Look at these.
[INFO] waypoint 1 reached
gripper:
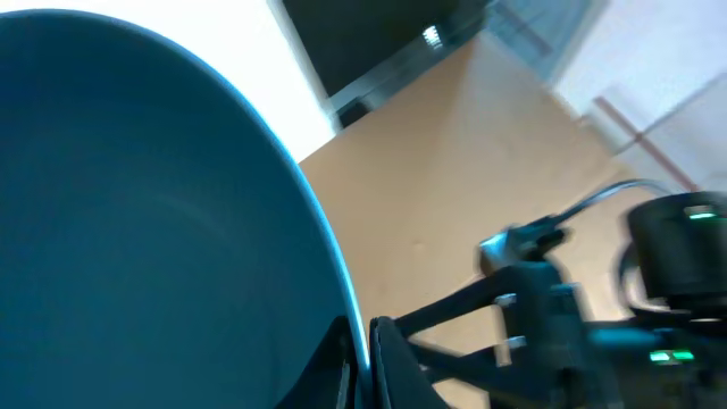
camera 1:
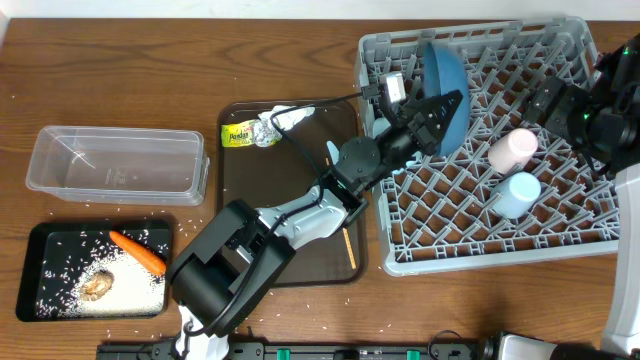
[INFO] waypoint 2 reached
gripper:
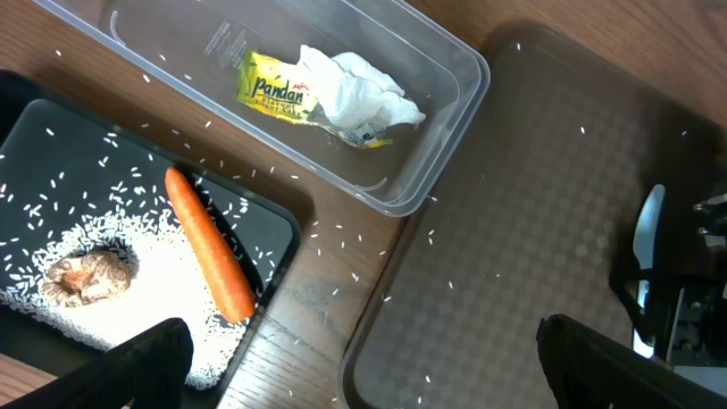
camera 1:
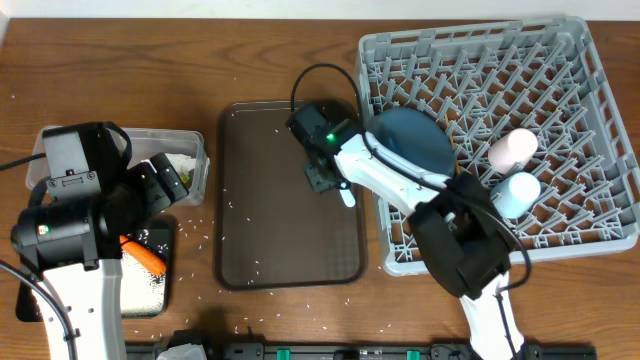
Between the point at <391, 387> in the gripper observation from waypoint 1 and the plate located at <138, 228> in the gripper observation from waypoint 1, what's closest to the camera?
The point at <391, 387> in the gripper observation from waypoint 1.
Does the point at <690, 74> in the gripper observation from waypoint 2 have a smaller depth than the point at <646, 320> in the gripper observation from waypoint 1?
No.
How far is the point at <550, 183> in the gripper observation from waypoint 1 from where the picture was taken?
69.6 centimetres.
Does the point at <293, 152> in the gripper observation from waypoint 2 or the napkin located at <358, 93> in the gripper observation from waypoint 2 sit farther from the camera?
The napkin located at <358, 93> in the gripper observation from waypoint 2.
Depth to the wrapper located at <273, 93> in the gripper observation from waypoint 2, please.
31.2 centimetres.
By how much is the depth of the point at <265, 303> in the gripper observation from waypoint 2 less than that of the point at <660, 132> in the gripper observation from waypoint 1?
192.7 centimetres.
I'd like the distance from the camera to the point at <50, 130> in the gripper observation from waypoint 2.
31.1 centimetres.
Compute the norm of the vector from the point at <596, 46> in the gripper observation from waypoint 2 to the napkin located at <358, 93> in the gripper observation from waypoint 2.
26.2 centimetres.
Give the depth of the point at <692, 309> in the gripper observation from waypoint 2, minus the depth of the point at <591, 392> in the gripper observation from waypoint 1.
10.5 centimetres.
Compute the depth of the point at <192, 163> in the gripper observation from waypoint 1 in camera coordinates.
13.2 centimetres.
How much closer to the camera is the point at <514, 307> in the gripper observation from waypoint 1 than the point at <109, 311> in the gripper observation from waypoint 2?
13.1 centimetres.
